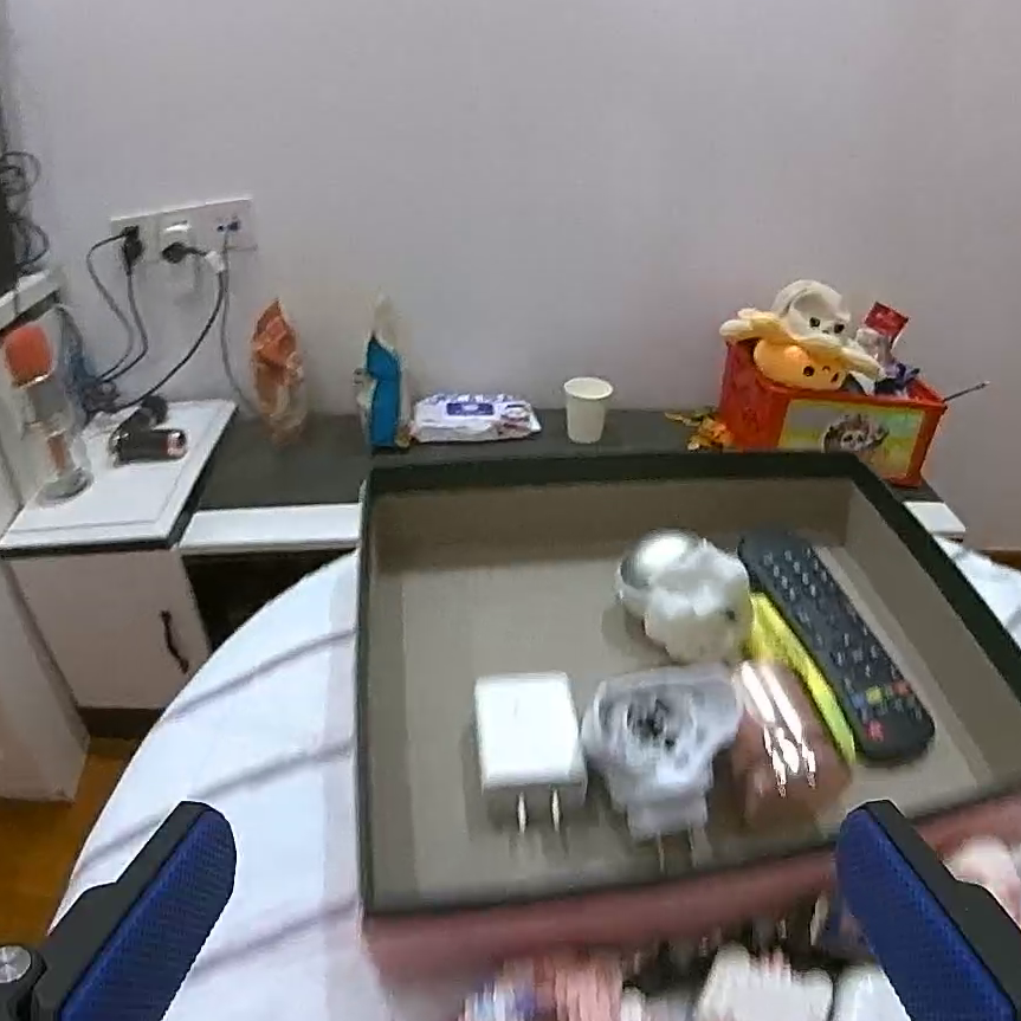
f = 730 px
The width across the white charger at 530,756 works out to 3.8 centimeters.
